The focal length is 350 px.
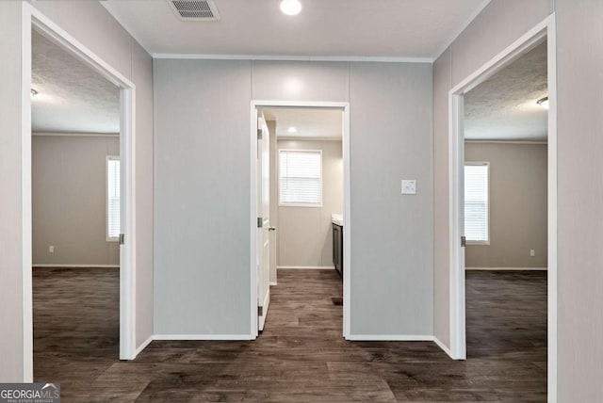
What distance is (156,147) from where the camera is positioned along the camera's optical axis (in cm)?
313

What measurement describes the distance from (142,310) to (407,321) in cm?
231

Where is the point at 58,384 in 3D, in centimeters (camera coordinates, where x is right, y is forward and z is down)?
(-164, 238, 124)

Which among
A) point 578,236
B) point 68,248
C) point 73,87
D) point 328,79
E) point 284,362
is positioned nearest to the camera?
point 578,236

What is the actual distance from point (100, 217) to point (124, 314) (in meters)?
5.02

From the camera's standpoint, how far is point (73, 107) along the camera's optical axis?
5.21m

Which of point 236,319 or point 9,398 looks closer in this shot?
point 9,398

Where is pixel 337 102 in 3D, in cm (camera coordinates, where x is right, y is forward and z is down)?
(33, 319, -90)

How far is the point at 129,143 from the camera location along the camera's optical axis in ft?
8.99

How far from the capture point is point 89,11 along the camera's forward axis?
2.20 metres

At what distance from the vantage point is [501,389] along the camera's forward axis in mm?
2354

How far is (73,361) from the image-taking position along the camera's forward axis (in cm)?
275

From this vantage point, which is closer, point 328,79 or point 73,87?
point 328,79

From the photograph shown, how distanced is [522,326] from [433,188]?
1805mm

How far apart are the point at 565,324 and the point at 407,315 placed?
160cm

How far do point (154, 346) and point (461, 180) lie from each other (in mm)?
2900

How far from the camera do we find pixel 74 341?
3.14 metres

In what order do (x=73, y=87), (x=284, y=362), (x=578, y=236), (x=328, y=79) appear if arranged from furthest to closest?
(x=73, y=87) → (x=328, y=79) → (x=284, y=362) → (x=578, y=236)

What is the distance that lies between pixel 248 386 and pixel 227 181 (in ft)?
5.45

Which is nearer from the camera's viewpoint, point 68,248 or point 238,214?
point 238,214

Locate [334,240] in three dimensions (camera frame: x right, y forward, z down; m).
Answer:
(0.61, 6.56, 0.73)

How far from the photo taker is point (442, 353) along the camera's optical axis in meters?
2.90

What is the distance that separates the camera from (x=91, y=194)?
22.9 ft
